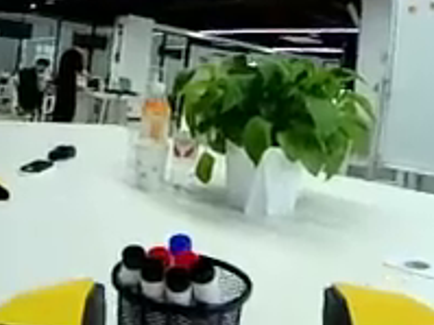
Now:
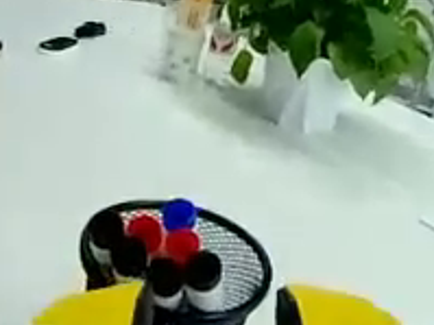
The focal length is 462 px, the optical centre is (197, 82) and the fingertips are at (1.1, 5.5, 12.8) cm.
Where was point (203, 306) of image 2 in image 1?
[206, 299]
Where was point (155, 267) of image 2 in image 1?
[169, 273]
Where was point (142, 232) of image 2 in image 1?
[158, 256]
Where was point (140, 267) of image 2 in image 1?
[160, 275]
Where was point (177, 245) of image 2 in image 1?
[183, 260]
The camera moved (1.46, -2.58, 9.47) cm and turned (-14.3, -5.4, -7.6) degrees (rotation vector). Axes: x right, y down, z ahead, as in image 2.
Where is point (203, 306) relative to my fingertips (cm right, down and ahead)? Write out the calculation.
Same point in image 1: (206, 299)
Lens distortion: large, but it mostly cancels out here
With the camera's turn undone = (206, 299) rotated by (14.3, 5.4, 7.6) degrees = (228, 173)
Parallax in y = 173 - 306 = -133 px
Pixels from centre = 173 - 82 = 91 px
Depth = (focal length * move down - pixels from centre * move ahead) / parallax = (462 * (-2.58) - 91 * 9.47) / (-133) = (-1191.96 - 861.77) / (-133) = -2053.73 / (-133) = 15.4 cm
Right of the camera ~ 0.2 cm
Down from the camera ~ 8.2 cm
Offset = (right, down, depth) - fingertips = (0.2, 8.2, 15.4) - (1.1, 5.5, 12.8) = (-0.9, 2.7, 2.6) cm
Would the fingertips close on that exact spot? no
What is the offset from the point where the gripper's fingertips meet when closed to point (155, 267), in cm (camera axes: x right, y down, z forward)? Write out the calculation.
Same point in image 1: (169, 273)
Lens distortion: large, but it mostly cancels out here
With the camera's turn undone = (169, 273) rotated by (14.3, 5.4, 7.6) degrees = (197, 146)
Parallax in y = 146 - 267 = -121 px
Pixels from centre = 146 - 82 = 64 px
Depth = (focal length * move down - pixels from centre * move ahead) / parallax = (462 * (-2.58) - 64 * 9.47) / (-121) = (-1191.96 - 606.08) / (-121) = -1798.04 / (-121) = 14.9 cm
Right of the camera ~ -1.4 cm
Down from the camera ~ 6.4 cm
Offset = (right, down, depth) - fingertips = (-1.4, 6.4, 14.9) - (1.1, 5.5, 12.8) = (-2.5, 0.9, 2.1) cm
Would the fingertips close on that exact spot? no
